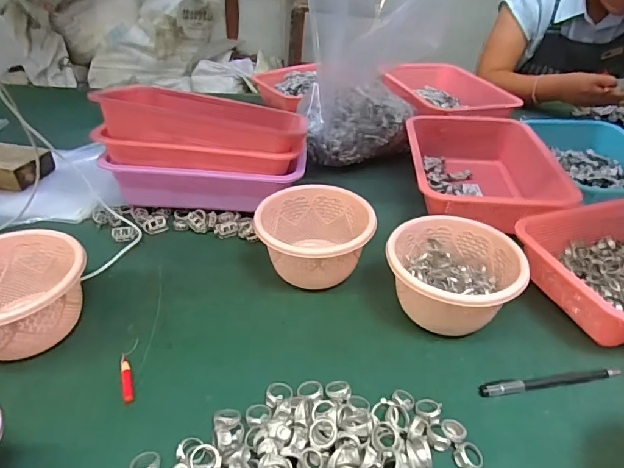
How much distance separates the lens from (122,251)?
0.619 meters

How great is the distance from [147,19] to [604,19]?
151.4cm

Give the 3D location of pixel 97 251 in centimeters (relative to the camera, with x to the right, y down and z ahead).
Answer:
(-30.3, 2.5, 61.4)

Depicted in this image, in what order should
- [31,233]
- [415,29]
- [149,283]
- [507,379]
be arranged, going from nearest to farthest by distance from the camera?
1. [507,379]
2. [31,233]
3. [149,283]
4. [415,29]

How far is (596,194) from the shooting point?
2.148 ft

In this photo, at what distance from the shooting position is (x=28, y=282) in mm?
526

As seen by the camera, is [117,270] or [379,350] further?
[117,270]

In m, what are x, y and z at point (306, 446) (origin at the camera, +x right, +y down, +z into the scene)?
(-0.004, 0.183, 0.374)

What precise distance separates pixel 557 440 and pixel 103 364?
0.454 metres

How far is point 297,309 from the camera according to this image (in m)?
0.531

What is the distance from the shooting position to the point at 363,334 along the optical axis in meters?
0.499

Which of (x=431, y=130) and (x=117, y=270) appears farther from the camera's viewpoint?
(x=431, y=130)

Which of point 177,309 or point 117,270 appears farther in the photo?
point 117,270

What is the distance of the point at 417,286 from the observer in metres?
0.461

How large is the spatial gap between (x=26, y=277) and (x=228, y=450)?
13.28 inches

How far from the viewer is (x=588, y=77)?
93.5 cm

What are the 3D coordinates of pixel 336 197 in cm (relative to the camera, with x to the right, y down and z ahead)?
(3.5, -5.1, 60.7)

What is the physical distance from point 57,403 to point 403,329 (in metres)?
0.366

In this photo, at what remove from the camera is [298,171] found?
2.180 ft

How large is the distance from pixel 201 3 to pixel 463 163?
1.507m

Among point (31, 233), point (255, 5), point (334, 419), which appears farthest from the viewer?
point (255, 5)

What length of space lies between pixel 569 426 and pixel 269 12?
1980mm

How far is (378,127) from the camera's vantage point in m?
0.833
